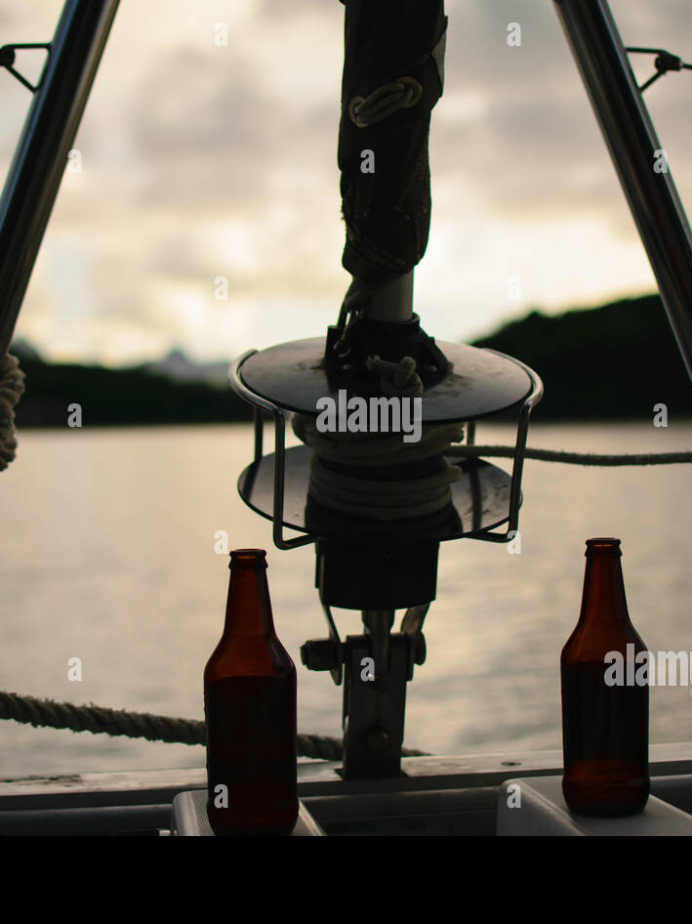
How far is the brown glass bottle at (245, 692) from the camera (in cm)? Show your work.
Opposite edges: (247, 549), (252, 834)
Physical span ≈ 21.7 cm
Apparent span = √((252 - 247)² + (834 - 549)²) = 285 px
Focal length ≈ 1110 px
Distance from the camera = focal length × physical span / apparent span = 1110 × 21.7 / 285 = 84.5 cm
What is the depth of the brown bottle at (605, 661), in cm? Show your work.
Opposite edges: (605, 538), (603, 817)
Physical span ≈ 22.3 cm
Apparent span = √((605 - 603)² + (817 - 538)²) = 279 px
Distance from the camera = focal length × physical span / apparent span = 1110 × 22.3 / 279 = 88.7 cm
